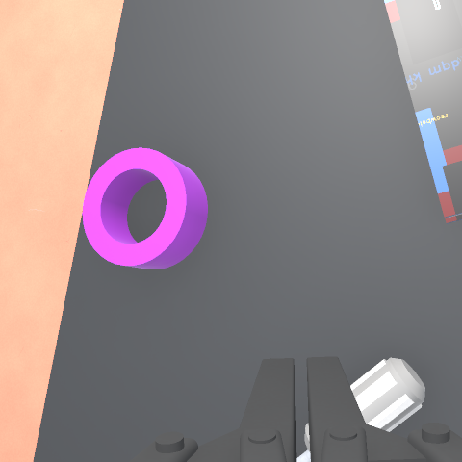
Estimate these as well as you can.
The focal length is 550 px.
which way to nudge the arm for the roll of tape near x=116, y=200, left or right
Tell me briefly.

Left, that's it.

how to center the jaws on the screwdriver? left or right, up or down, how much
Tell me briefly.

Adjust 2.9 centimeters right and 1.8 centimeters down.

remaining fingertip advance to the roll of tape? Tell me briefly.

About 10.9 centimeters, forward only.

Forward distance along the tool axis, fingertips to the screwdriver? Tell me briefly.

4.5 centimeters forward.

